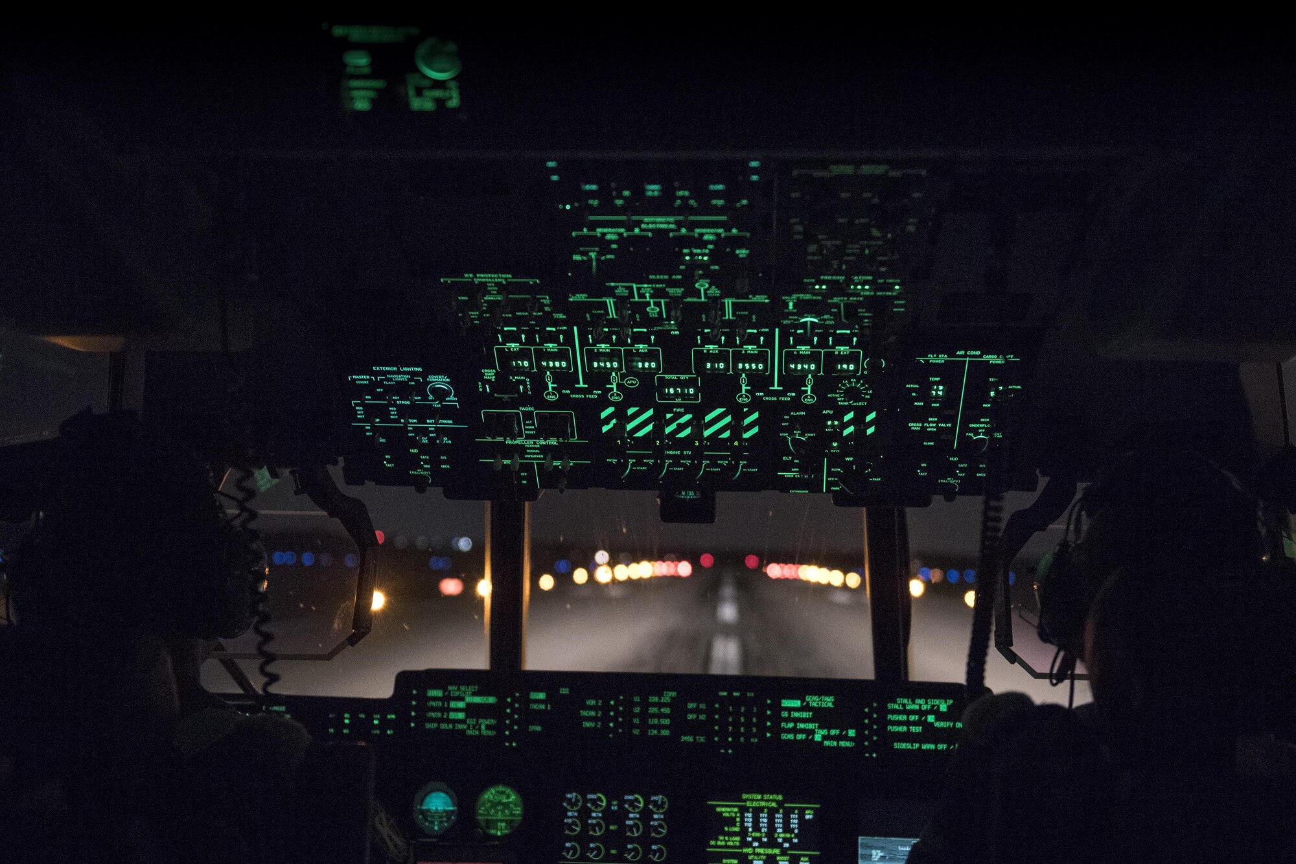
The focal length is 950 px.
Estimate the camera's range to the center instrument panel @ (692, 334).
5.2 feet

point (785, 428) further from lens than point (1222, 223)
yes

How much farther off is point (266, 318) than point (1206, 624)?
1.9 feet

